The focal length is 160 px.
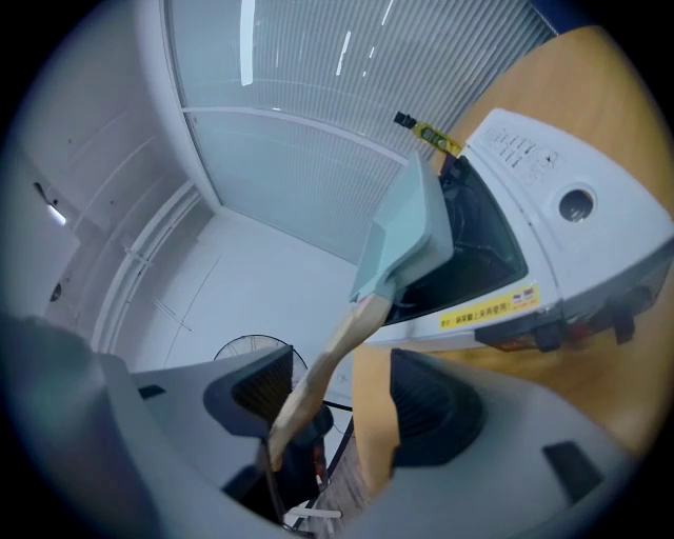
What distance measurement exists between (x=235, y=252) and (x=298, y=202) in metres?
0.97

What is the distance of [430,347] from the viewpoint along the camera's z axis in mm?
156

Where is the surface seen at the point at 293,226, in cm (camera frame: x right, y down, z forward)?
(-41.3, -37.0, 141.8)

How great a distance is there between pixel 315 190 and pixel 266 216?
0.69 metres

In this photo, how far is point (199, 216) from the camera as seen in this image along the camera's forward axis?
5.391ft

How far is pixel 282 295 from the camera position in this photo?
146.2 centimetres

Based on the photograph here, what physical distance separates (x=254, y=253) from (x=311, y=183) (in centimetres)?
101.6

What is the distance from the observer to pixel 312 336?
1.38 metres

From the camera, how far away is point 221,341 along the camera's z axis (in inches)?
48.95

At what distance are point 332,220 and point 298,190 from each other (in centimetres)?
32.8

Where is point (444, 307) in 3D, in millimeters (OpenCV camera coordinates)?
(93, 36, 121)

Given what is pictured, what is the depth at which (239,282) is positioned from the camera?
4.771 feet

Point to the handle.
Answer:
[338, 342]

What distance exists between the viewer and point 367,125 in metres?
0.55

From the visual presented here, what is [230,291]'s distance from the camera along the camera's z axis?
1.42 m

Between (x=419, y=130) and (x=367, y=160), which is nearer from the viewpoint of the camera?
(x=419, y=130)

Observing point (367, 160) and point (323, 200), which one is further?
point (323, 200)

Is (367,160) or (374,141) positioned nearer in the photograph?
(374,141)
